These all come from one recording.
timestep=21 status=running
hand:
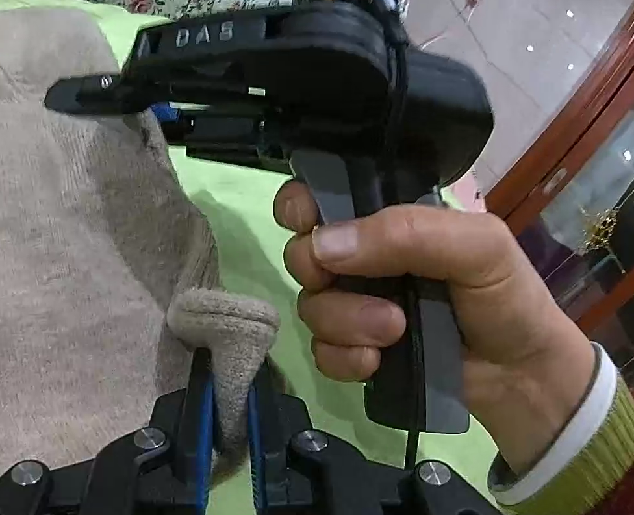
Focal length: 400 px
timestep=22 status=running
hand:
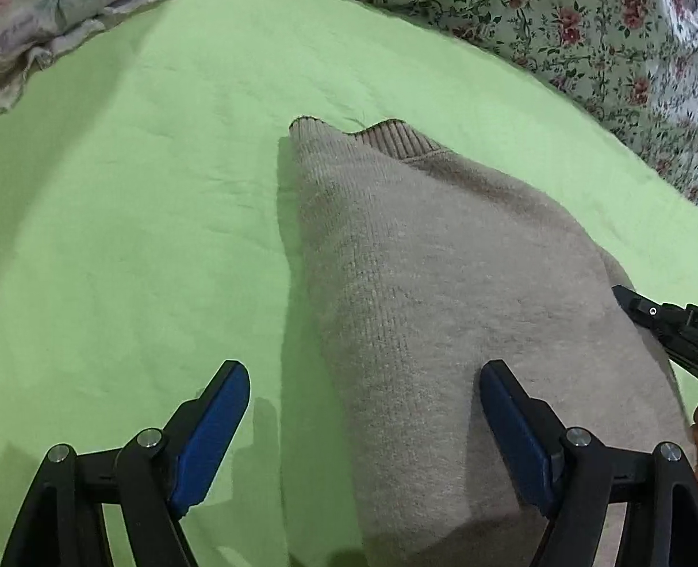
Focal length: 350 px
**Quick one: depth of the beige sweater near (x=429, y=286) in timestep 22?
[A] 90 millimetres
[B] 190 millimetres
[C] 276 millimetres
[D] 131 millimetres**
D

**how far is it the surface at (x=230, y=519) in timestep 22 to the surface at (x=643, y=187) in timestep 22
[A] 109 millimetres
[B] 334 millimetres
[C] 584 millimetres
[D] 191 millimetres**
C

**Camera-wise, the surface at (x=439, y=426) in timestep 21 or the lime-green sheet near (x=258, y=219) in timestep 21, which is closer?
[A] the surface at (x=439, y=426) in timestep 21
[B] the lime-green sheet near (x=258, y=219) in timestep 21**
A

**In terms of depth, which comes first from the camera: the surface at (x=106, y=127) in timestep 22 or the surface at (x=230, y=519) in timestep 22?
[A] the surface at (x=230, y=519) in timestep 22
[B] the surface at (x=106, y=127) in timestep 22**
A

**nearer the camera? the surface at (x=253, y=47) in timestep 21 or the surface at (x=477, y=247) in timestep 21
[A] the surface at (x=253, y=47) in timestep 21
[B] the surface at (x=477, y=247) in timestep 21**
A

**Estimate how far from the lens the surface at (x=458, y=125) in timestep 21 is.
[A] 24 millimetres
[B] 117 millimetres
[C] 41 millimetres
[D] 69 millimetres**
B

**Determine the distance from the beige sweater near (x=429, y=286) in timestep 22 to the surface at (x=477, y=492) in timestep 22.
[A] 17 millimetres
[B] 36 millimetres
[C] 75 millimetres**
C

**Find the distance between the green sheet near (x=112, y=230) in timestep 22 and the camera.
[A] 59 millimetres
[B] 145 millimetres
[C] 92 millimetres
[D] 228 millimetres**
B

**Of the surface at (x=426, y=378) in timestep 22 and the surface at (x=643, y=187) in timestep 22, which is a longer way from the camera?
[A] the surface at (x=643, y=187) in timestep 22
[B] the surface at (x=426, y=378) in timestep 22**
A

